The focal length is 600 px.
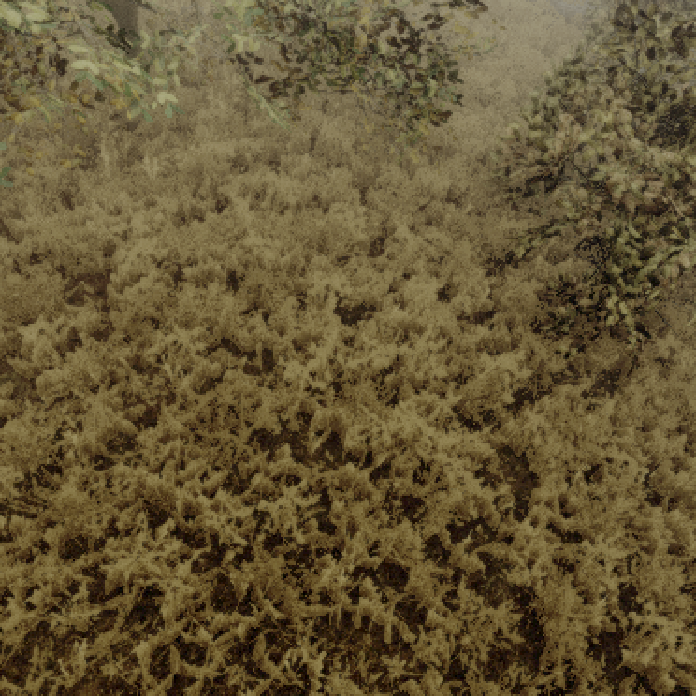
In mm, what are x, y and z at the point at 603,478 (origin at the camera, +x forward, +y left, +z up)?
(6218, -2687, -1331)

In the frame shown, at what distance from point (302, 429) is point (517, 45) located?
31.0ft

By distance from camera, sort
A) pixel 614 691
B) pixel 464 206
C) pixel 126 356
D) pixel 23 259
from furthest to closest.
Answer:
pixel 464 206, pixel 23 259, pixel 126 356, pixel 614 691

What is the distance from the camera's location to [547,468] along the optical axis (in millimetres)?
5967

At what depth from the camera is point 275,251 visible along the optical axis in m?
7.19

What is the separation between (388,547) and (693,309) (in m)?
5.22

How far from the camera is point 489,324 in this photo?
7363 millimetres

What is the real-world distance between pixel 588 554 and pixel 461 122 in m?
6.57

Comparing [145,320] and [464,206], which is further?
[464,206]

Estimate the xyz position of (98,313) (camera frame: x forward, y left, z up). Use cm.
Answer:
(658, 258, 41)

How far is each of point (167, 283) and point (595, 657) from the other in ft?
18.3

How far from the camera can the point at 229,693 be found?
4869mm

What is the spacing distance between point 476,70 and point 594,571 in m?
8.76

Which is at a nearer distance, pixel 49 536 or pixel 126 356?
pixel 49 536

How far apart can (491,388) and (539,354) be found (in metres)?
0.67

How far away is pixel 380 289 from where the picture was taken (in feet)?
22.7

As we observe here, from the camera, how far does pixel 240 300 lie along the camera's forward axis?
20.4 feet

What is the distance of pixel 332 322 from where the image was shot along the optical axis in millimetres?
6485

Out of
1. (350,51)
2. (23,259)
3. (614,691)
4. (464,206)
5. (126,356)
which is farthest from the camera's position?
(464,206)

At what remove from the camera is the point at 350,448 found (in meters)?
5.89

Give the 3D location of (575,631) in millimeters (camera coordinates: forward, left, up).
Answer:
(5013, -1872, -2270)

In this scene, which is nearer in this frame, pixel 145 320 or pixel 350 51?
pixel 350 51

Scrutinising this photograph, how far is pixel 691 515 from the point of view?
20.2ft
